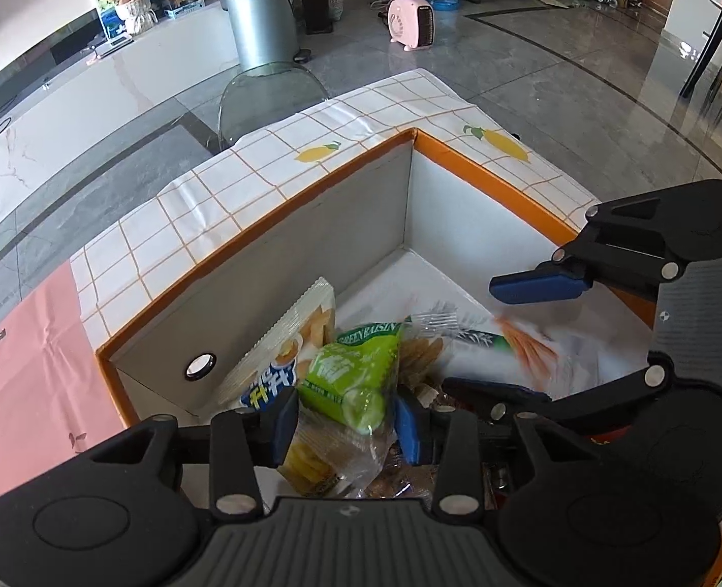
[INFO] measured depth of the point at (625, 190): 92.2 cm.
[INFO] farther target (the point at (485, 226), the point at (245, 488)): The point at (485, 226).
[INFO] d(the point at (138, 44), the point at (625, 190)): 172.7 cm.
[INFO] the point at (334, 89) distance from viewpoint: 117.7 cm.
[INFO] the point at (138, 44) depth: 98.9 cm.
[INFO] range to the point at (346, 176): 19.4 cm.
